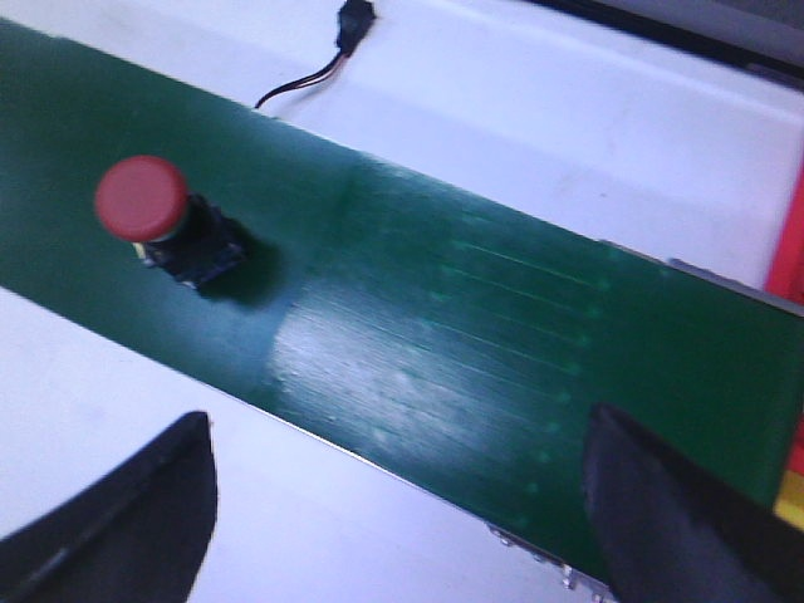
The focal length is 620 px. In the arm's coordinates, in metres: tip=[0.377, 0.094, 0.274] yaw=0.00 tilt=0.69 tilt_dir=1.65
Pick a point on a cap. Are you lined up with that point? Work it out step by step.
Cap: pixel (141, 194)
Going straight down, the gripper lands at: (439, 482)
Gap right in the picture ≈ -0.119 m
Gap up in the picture ≈ 0.118 m
Picture right, in the arm's axes = (cos(yaw), sin(yaw)) = (cos(0.00), sin(0.00)) = (1.000, 0.000)
Picture up, in the arm's axes = (-sin(yaw), cos(yaw)) = (0.000, 1.000)
Move = gap right × picture right + gap up × picture up = -0.119 × (1.000, 0.000) + 0.118 × (0.000, 1.000) = (-0.119, 0.118) m
Target = tip + move = (0.377, 0.094) + (-0.119, 0.118) = (0.258, 0.212) m
Length of the move = √((-0.119)² + 0.118²) = 0.168 m
Lined up (within 0.02 m)? 0.168 ≥ 0.02, so no
